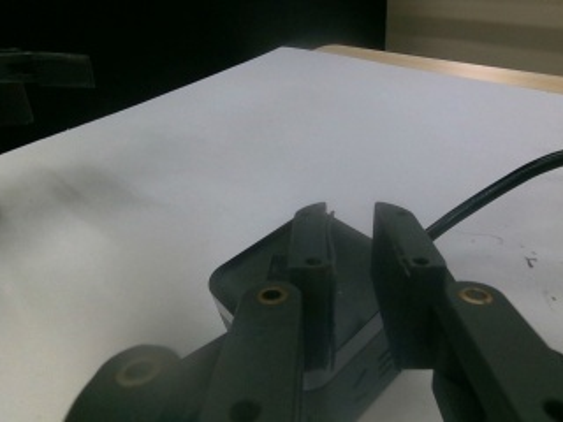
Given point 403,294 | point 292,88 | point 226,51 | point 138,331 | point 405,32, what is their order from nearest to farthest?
point 403,294 → point 138,331 → point 292,88 → point 226,51 → point 405,32

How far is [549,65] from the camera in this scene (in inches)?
46.68

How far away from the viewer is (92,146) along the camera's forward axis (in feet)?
1.381

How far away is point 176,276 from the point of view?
238 mm

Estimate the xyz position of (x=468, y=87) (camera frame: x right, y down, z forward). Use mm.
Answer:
(195, -129, 381)

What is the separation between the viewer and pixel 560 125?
29.2cm

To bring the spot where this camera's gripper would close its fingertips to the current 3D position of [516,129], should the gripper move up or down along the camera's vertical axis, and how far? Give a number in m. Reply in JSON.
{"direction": "up", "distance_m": 0.075}

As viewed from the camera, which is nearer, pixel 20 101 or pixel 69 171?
pixel 20 101

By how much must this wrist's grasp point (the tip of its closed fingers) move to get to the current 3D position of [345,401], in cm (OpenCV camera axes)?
(0.4, 6.2, 2.4)

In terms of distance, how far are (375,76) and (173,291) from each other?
1.145ft

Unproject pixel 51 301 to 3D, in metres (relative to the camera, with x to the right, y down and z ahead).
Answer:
(-0.137, 0.055, 0.242)

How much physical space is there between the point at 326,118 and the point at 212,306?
23.4 cm

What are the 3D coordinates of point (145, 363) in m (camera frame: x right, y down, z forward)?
(-0.021, 0.024, 0.062)

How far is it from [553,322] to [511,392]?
15.7 cm

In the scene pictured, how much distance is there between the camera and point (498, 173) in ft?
0.852

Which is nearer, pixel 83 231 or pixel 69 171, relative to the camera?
pixel 83 231

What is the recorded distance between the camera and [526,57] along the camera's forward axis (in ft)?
3.998

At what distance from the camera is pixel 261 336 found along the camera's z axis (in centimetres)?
6.2

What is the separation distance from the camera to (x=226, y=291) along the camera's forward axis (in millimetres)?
142

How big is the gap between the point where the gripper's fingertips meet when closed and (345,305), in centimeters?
3.0

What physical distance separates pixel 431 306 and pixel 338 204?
0.195 meters

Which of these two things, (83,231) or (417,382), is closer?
(417,382)

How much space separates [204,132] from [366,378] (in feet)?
1.041

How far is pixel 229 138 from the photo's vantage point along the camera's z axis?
0.381 meters

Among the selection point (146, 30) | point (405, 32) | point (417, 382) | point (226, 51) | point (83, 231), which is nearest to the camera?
point (417, 382)

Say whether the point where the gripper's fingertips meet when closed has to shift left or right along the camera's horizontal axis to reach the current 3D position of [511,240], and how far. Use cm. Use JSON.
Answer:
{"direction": "right", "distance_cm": 11.3}

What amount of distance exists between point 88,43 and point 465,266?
2.397 feet
